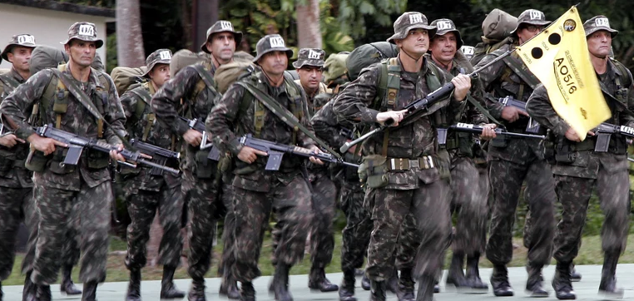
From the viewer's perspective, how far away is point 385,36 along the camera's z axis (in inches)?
1494

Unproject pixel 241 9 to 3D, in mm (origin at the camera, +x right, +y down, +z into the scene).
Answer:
(-991, -1855, 32524)

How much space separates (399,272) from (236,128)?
2.24 metres

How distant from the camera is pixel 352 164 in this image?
68.9 feet

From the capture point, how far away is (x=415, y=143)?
1667 cm

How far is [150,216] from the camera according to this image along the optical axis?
840 inches

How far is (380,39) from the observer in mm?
38517

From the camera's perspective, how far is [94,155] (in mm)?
17638

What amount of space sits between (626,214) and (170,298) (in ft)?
13.8

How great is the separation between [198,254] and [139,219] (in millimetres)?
1193

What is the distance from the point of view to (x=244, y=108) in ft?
62.2

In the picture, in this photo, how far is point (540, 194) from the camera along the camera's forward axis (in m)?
20.9

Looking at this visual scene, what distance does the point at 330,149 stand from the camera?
1910cm

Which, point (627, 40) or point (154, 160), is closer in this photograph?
point (154, 160)

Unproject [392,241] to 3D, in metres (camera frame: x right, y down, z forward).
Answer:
(0.51, 0.62, 16.77)

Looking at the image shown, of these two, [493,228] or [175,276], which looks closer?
[493,228]

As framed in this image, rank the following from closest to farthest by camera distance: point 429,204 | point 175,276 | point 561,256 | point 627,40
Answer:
point 429,204 → point 561,256 → point 175,276 → point 627,40

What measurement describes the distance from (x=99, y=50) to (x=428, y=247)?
16.3 meters

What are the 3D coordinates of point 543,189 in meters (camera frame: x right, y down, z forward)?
(1.91, 0.33, 20.82)

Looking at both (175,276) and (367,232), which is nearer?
(367,232)

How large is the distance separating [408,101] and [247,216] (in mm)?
2495

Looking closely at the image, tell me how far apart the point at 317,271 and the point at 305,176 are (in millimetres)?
3145

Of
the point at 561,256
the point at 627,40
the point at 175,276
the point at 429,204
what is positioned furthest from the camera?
the point at 627,40
